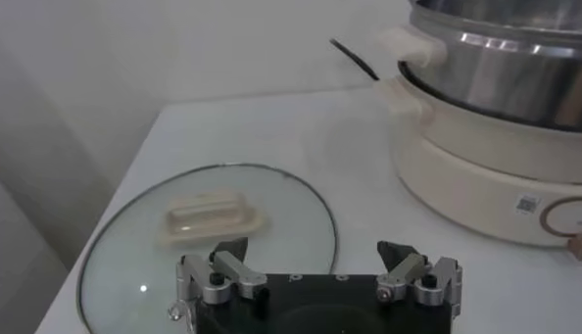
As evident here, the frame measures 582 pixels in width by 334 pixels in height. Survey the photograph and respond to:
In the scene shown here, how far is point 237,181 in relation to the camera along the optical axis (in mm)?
448

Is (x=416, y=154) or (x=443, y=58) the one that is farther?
(x=416, y=154)

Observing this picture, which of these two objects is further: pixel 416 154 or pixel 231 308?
pixel 416 154

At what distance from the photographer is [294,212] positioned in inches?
15.70

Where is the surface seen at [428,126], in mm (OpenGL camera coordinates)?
(149, 43, -347)

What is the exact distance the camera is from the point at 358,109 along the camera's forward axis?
2.022 feet

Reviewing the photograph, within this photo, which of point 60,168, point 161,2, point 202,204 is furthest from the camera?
point 60,168

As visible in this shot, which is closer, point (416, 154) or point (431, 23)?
point (431, 23)

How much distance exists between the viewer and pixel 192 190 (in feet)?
1.429

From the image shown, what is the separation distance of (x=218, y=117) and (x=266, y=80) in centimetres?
12.3

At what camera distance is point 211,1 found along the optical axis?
55.8cm

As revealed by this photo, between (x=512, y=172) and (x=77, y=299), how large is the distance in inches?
17.12

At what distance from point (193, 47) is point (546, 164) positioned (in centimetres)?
55.8

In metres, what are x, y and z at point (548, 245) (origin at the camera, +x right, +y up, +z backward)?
(0.271, -0.082, -0.332)

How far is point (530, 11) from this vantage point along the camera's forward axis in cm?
41.7

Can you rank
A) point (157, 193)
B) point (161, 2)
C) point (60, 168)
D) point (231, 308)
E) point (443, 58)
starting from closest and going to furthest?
point (231, 308), point (443, 58), point (157, 193), point (161, 2), point (60, 168)

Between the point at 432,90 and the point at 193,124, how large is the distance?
0.418 metres

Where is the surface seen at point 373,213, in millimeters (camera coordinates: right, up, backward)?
(103, -57, -399)

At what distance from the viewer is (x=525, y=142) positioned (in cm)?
28.1

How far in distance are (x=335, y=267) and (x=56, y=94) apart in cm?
61.3

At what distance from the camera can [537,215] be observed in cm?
31.3

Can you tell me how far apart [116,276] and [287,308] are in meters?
0.267

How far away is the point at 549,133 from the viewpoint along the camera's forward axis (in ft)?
0.868
